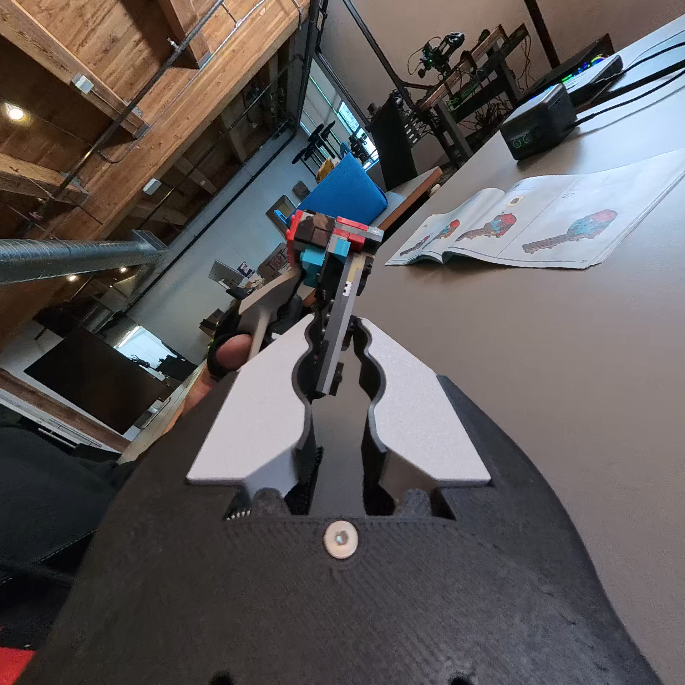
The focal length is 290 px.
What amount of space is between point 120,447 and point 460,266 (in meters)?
5.64

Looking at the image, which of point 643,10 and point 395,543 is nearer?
point 395,543

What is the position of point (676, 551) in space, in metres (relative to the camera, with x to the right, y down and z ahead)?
(0.118, 0.074, 0.102)

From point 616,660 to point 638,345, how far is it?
6.75 inches

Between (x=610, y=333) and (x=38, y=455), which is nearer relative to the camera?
(x=610, y=333)

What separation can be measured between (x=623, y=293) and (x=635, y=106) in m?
0.31

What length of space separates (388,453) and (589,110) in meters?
0.58

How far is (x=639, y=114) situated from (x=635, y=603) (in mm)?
445

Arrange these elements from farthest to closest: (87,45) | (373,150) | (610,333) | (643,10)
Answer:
(373,150) → (87,45) → (643,10) → (610,333)

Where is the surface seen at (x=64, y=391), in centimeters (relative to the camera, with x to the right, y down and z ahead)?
(-184.8, 32.8, 190.8)

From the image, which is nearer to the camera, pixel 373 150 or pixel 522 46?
pixel 522 46

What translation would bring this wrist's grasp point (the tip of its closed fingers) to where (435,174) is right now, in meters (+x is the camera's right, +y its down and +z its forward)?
(0.357, -0.631, 0.951)

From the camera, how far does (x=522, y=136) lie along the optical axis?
41.5 cm

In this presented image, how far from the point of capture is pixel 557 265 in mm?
237

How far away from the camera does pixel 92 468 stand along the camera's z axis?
1.021 feet

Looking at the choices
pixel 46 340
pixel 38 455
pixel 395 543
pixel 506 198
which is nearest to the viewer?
pixel 395 543

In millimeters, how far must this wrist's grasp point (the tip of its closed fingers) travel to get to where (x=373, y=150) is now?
5102

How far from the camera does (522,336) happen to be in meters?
0.21

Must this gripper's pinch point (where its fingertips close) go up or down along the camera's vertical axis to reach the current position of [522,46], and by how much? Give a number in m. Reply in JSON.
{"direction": "up", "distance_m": 2.416}

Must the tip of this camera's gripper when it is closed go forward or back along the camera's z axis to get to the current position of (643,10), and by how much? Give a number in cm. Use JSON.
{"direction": "forward", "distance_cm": 164.9}

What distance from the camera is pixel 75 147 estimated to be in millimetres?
3499

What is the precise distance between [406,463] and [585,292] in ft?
0.70

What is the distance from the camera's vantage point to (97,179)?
12.510ft

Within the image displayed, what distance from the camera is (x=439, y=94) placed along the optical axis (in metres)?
2.22

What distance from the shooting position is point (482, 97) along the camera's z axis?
2481 mm

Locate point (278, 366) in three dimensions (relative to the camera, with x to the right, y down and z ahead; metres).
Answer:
(-0.021, 0.008, 0.097)

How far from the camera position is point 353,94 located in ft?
14.87
